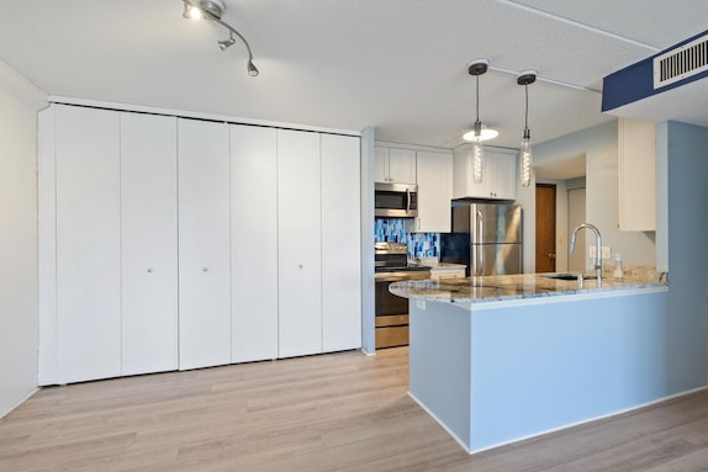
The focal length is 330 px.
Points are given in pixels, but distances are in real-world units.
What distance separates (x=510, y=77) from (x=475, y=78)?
237mm

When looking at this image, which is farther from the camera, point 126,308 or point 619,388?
point 126,308

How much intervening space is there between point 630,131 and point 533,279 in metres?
1.48

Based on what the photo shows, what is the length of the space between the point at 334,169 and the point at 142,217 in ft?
6.00

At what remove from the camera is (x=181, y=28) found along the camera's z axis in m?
1.88

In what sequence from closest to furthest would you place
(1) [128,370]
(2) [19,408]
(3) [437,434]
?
(3) [437,434], (2) [19,408], (1) [128,370]

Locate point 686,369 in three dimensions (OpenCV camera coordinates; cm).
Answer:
(261, 105, 244)

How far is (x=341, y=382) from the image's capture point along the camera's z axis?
2.81 m

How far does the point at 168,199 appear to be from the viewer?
3066 mm

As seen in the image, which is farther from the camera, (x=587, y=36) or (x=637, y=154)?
(x=637, y=154)

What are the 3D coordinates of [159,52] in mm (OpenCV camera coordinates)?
(-1189, -1128, 2123)

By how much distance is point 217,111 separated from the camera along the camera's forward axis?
310cm

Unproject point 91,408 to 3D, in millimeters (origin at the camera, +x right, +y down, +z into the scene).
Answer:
(-1911, 1267, 2475)

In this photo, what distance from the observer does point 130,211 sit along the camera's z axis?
2.97m

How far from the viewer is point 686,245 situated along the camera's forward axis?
2.43m

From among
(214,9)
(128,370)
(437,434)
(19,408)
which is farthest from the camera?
(128,370)

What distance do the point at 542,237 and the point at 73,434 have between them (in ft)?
18.6

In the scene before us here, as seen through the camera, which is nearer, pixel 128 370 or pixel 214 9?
pixel 214 9

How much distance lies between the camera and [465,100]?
2733mm

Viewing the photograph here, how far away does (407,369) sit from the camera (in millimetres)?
3021

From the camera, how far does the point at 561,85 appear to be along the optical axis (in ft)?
7.93

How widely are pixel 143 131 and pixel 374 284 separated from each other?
256cm

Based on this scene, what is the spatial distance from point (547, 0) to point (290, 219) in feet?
8.53
